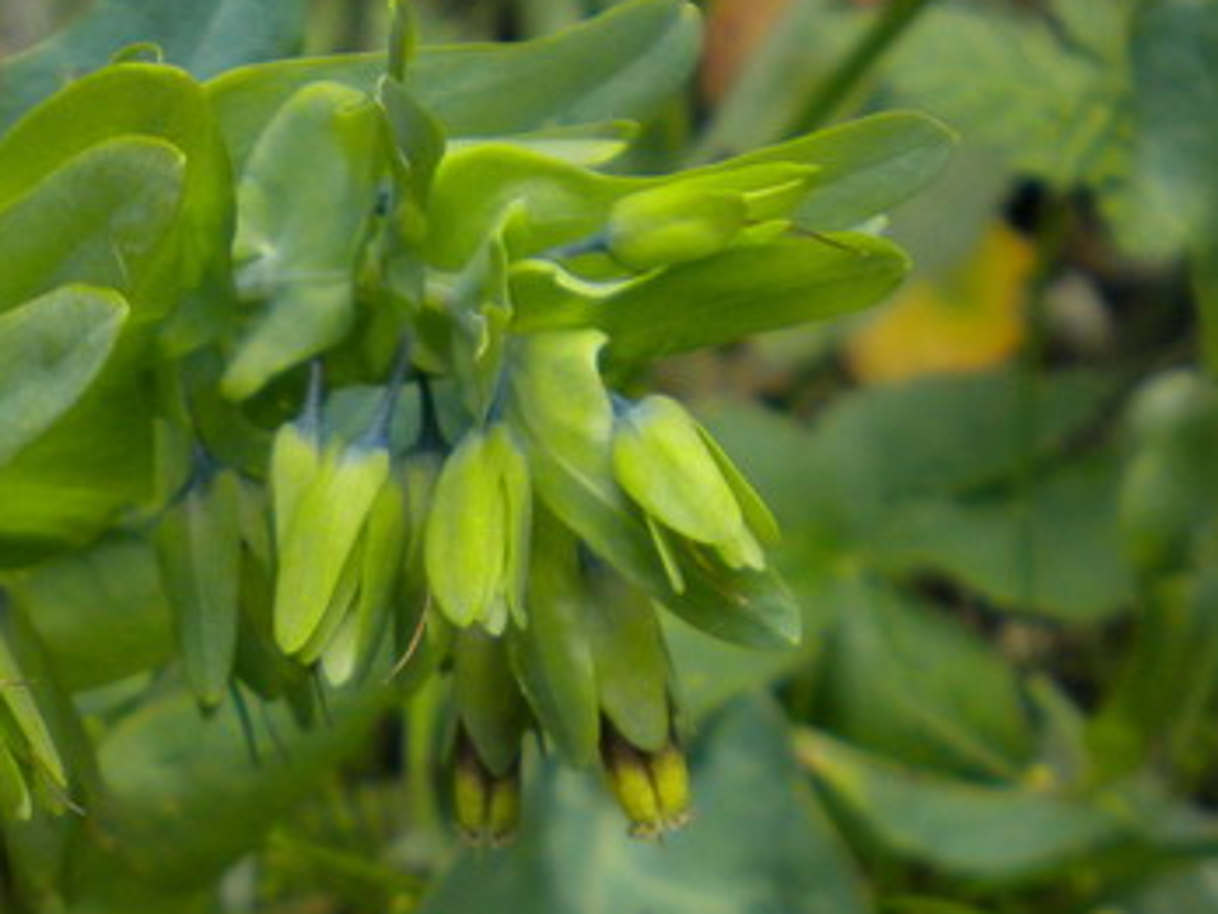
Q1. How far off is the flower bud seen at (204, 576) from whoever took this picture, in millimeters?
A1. 194 mm, roughly.

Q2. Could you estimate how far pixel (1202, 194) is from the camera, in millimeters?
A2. 233 mm from the camera.

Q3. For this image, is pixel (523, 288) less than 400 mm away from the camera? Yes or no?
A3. yes

